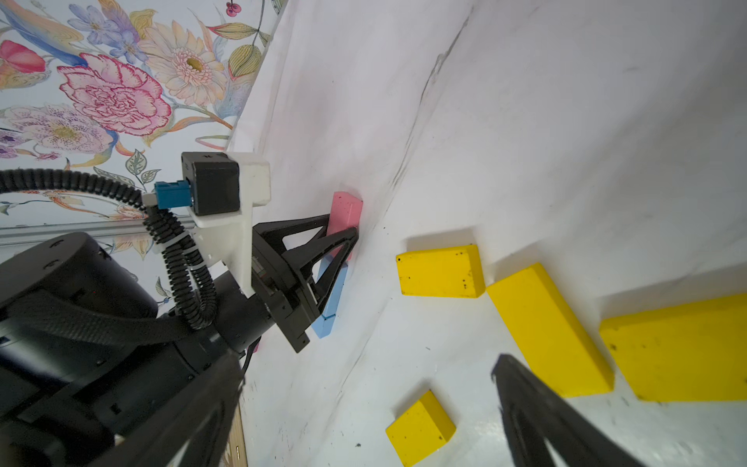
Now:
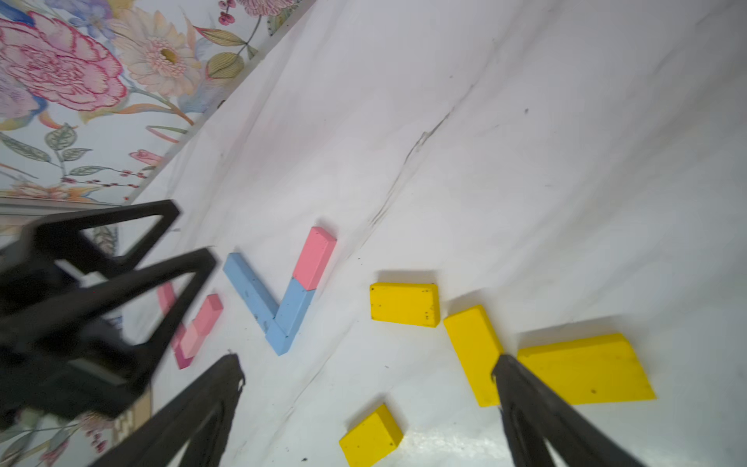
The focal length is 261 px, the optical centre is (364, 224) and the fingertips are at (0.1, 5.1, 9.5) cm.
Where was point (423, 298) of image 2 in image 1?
[458, 263]
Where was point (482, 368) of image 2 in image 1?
[545, 346]
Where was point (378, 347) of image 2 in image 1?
[416, 326]
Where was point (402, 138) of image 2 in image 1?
[414, 70]
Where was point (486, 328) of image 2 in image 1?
[548, 293]
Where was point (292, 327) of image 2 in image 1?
[329, 308]
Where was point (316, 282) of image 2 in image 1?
[345, 260]
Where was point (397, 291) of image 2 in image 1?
[426, 258]
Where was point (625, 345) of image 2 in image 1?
out of view
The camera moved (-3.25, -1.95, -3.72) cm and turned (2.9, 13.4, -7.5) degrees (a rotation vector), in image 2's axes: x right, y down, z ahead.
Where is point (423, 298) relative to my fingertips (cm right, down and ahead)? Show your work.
Match in image 1: (458, 263)
Lens distortion: small
Corrected for the turn = (458, 263) rotated by (-2.9, -13.4, 7.5) degrees = (388, 282)
Parallax in x = 388 - 423 = -35 px
Pixels from centre = 388 - 364 = 24 px
Depth = (focal length * move right - pixels from centre * move ahead) / parallax = (261 * (-3.25) - 24 * (-3.72)) / (-35) = (-848.25 - (-89.28)) / (-35) = -758.97 / (-35) = 21.7 cm
Right of the camera: about 4.9 cm
Down from the camera: about 5.8 cm
From the fingertips = (right, down, depth) - fingertips = (4.9, 5.8, 21.7) - (0.1, 5.1, 9.5) = (4.8, 0.7, 12.2) cm
Would the fingertips close on that exact spot? no
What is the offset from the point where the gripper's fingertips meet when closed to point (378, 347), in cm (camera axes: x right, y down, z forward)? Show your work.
Match in image 1: (416, 326)
Lens distortion: small
Corrected for the turn = (416, 326) rotated by (-2.9, -13.4, 7.5) degrees = (340, 342)
Parallax in x = 340 - 378 = -38 px
Pixels from centre = 340 - 364 = -24 px
Depth = (focal length * move right - pixels from centre * move ahead) / parallax = (261 * (-3.25) - (-24) * (-3.72)) / (-38) = (-848.25 - 89.28) / (-38) = -937.53 / (-38) = 24.7 cm
Right of the camera: about 1.3 cm
Down from the camera: about 10.9 cm
From the fingertips = (right, down, depth) - fingertips = (1.3, 10.9, 24.7) - (0.1, 5.1, 9.5) = (1.2, 5.8, 15.2) cm
Would the fingertips close on that exact spot? no
